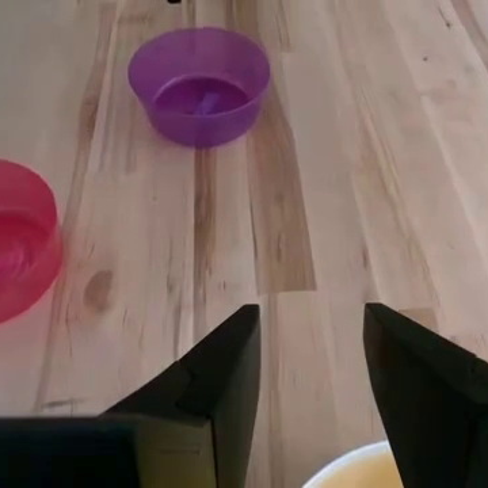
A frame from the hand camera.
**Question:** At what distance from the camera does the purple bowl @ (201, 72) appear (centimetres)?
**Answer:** 42 centimetres

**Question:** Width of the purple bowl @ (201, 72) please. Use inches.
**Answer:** 5 inches

